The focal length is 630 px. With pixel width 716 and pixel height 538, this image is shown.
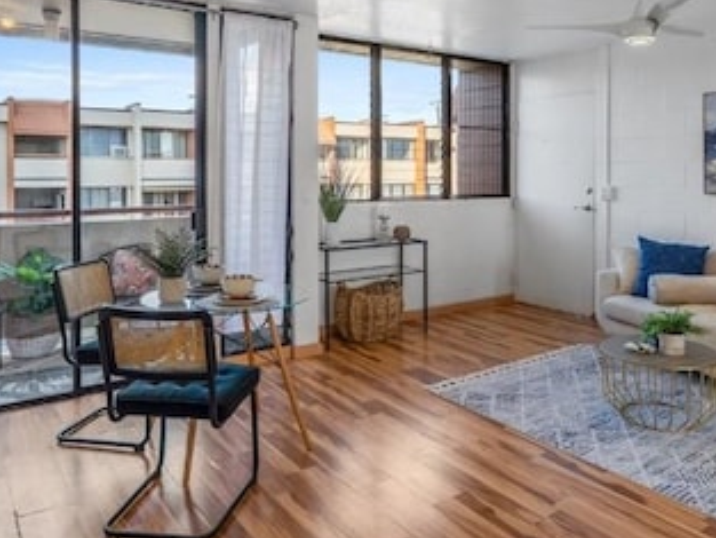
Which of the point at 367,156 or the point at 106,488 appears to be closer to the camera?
the point at 106,488

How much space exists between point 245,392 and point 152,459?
771 millimetres

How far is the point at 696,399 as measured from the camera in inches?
149

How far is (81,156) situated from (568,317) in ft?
14.3

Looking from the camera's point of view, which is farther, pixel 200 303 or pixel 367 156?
pixel 367 156

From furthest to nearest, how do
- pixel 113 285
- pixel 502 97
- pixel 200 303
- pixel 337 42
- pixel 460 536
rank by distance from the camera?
pixel 502 97 > pixel 337 42 > pixel 113 285 > pixel 200 303 > pixel 460 536

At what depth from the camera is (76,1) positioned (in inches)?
147

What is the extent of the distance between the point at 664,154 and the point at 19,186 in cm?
474

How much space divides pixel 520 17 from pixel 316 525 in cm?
353

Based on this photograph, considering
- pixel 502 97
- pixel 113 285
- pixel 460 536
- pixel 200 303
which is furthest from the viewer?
pixel 502 97

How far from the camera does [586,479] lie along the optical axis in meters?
2.97

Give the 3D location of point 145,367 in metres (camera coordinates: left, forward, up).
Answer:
(0.85, 2.70, -0.36)

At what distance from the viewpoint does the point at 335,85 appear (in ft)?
17.5

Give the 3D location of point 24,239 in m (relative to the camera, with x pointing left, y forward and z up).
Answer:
(2.02, 3.97, 0.22)

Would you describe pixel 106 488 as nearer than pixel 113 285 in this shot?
Yes

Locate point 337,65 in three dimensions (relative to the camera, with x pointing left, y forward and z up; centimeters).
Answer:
(17, 531, 180)

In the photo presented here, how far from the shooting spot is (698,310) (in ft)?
13.7

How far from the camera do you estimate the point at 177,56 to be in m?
4.20

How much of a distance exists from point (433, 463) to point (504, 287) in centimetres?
363

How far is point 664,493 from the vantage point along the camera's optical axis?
9.30 ft

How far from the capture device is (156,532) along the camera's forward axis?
8.80 feet

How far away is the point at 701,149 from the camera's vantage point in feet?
15.6

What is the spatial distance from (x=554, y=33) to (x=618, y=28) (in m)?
1.49
